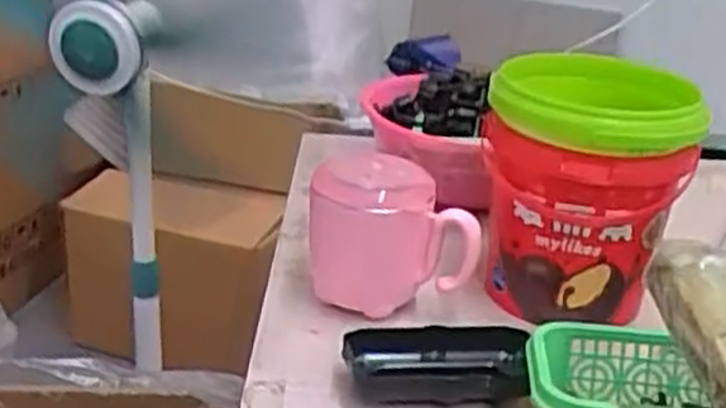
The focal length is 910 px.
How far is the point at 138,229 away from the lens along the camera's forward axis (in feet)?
3.907

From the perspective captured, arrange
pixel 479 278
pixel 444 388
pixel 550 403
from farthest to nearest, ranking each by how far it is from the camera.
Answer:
1. pixel 479 278
2. pixel 444 388
3. pixel 550 403

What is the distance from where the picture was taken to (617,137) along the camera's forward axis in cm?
51.8

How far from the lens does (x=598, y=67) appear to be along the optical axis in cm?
60.8

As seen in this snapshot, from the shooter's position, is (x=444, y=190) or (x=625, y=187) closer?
(x=625, y=187)

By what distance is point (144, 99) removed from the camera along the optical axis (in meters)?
1.117

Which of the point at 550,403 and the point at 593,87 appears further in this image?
the point at 593,87

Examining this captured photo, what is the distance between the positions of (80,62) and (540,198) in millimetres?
666

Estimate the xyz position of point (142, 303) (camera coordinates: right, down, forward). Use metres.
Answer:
(-0.305, 0.138, 1.263)

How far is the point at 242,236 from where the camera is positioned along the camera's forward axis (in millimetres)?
1589

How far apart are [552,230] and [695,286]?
20.6 centimetres

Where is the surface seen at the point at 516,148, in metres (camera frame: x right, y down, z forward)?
(0.094, -0.034, 0.554)

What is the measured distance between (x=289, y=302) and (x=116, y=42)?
516 mm

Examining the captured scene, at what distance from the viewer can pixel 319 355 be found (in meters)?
0.543

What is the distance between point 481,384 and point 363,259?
0.361 ft

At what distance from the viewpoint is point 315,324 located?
582mm

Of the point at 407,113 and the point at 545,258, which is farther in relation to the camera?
the point at 407,113

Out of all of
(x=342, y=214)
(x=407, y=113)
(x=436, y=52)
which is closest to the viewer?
(x=342, y=214)

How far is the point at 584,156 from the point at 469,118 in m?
0.217

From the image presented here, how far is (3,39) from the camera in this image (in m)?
1.582

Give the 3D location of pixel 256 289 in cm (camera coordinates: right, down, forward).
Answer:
(-19.0, 15.3, 161.7)

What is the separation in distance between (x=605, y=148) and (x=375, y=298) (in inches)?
6.77

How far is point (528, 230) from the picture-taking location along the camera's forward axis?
575mm
